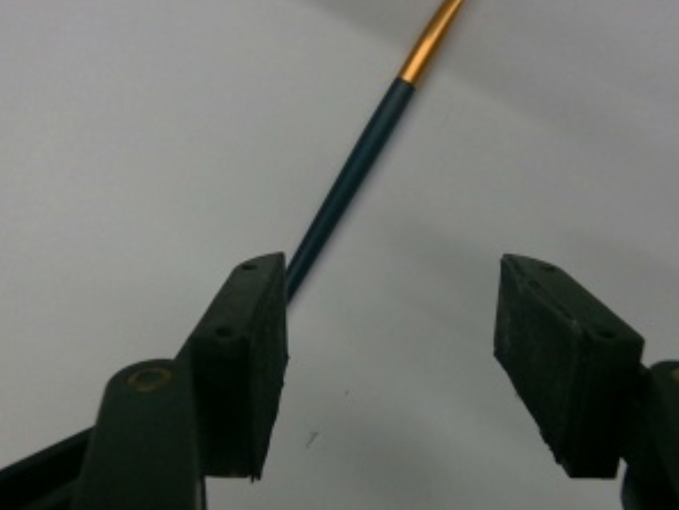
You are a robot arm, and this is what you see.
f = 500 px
distance between the spot at pixel (218, 145) and the pencil seen at (360, 156) (mm) = 46
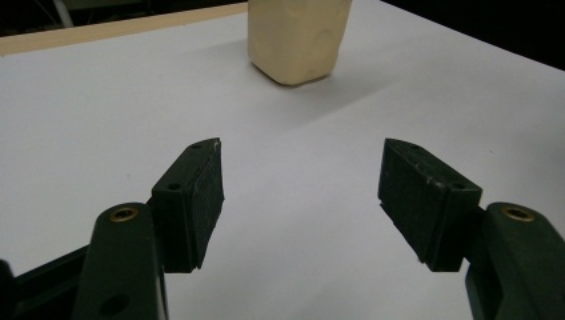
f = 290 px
distance between the cup seen at (297, 40) and the spot at pixel (19, 164) (mm) = 237
